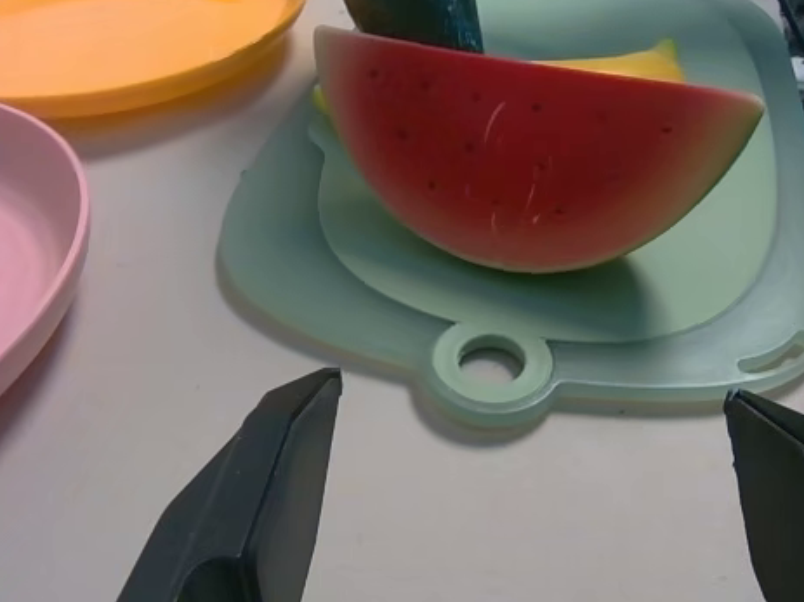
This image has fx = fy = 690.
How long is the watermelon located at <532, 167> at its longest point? 11.7 cm
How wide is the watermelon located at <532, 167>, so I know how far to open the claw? 6.1 cm
